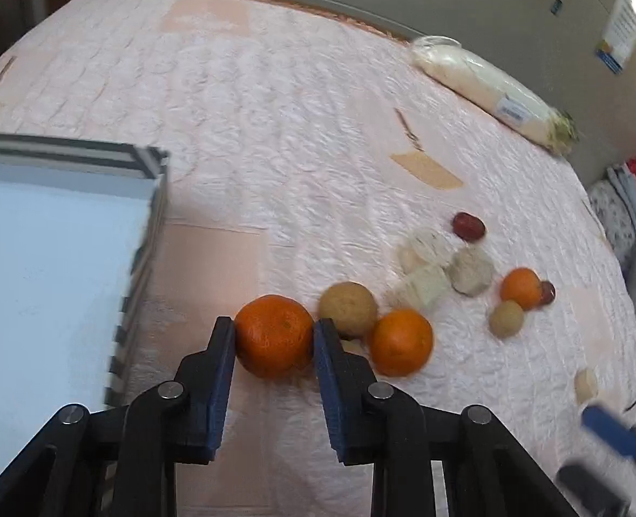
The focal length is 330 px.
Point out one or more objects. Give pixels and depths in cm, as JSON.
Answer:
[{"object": "red fruit", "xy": [469, 227], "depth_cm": 22.5}, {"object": "wrapped white radish", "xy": [488, 92], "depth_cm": 37.0}, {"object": "pink quilted bedspread", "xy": [277, 113], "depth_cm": 23.2}, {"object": "brown round fruit", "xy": [349, 309], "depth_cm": 14.3}]

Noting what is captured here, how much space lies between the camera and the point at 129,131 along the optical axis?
0.176 m

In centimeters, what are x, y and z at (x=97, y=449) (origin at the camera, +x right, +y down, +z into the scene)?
(-5.2, 4.8, 5.8)

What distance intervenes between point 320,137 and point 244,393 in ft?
0.594

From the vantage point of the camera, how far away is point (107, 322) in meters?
0.119

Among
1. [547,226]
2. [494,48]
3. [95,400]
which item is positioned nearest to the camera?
[95,400]

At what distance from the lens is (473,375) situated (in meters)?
0.176

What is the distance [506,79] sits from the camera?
36.5 centimetres

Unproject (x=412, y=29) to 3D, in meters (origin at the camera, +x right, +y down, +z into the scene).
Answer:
(0.220, -0.482, 0.571)

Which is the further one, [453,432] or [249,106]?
[249,106]

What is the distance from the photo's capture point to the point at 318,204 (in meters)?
0.197

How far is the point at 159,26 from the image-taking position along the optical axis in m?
0.259

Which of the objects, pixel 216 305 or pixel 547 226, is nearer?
pixel 216 305

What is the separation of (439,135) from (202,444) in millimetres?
332

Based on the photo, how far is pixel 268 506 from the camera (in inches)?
4.23

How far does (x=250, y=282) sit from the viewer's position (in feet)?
0.510

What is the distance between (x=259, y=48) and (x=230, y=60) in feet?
0.157

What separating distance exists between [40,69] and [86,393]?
277mm
